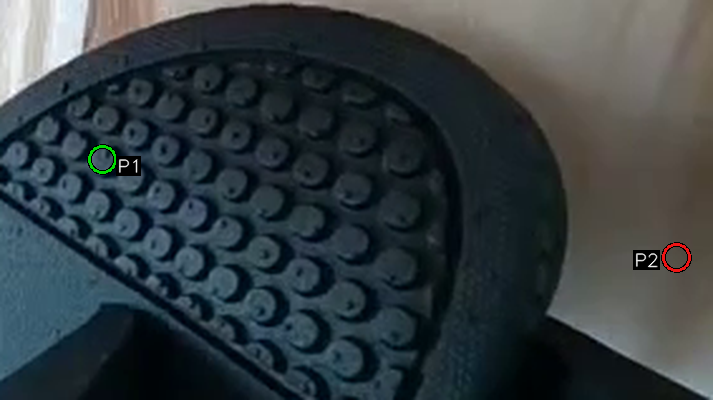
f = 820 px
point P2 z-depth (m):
0.114
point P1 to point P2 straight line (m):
0.078
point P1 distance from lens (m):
0.108
